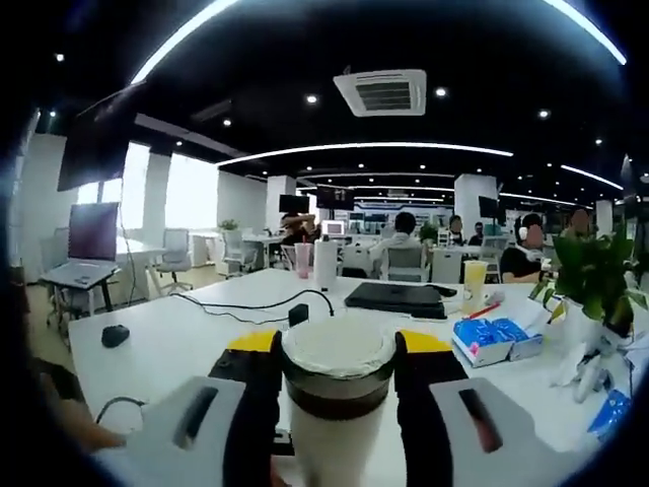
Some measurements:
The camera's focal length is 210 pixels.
How far is the surface at (x=186, y=234) from me, looking through this camera (metres)?
Answer:
2.6
Tell me: the surface at (x=488, y=242) or the surface at (x=443, y=339), which is nearer the camera?
Answer:
surface at (x=443, y=339)
Determine whether the surface at (x=223, y=197) is located at a distance greater than 3.5 m from the camera. (yes/no)
Answer:
yes
which one is more distant the surface at (x=407, y=108) or the surface at (x=389, y=186)
Answer:
surface at (x=389, y=186)
Estimate the camera's range to the surface at (x=379, y=195). In metres, please.
Answer:
5.5
